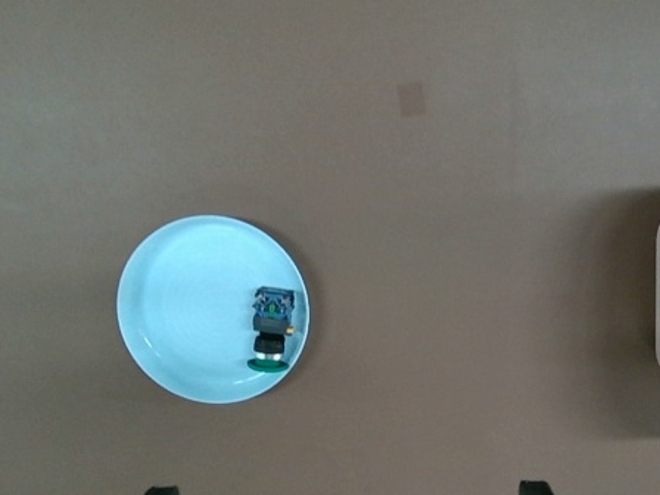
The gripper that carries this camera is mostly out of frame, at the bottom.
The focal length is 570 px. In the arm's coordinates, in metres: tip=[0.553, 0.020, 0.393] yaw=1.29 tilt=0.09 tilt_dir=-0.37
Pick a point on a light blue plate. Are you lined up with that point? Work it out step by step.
Light blue plate: pixel (189, 282)
Going straight down, the gripper lands at: (381, 269)
Offset right in the picture ≈ -0.188 m
Offset up in the picture ≈ -0.008 m
Picture right, in the arm's axes = (cos(yaw), sin(yaw)) = (cos(1.29), sin(1.29)) = (0.277, 0.961)
Picture up, in the arm's axes = (-sin(yaw), cos(yaw)) = (-0.961, 0.277)
Move = offset right * picture right + offset up * picture up = -0.188 * (0.277, 0.961) + (-0.008) * (-0.961, 0.277) = (-0.044, -0.183) m
Target = tip + move = (0.553, 0.020) + (-0.044, -0.183) = (0.509, -0.163) m
Distance to move = sqrt((-0.044)^2 + (-0.183)^2) = 0.188 m
Lined up (within 0.02 m)? 0.188 >= 0.02, so no
